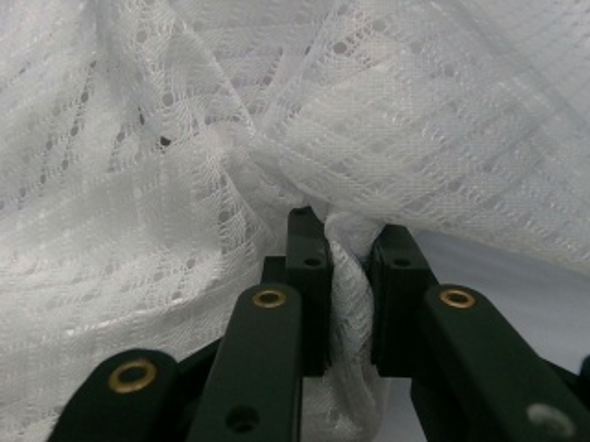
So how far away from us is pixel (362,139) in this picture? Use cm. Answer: around 10.3 centimetres
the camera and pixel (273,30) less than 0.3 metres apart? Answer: yes
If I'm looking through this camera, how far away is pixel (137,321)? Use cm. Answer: around 11.7 centimetres
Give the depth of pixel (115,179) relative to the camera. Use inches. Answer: around 5.7 inches
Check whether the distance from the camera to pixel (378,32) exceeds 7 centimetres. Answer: yes
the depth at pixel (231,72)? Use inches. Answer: around 5.6 inches
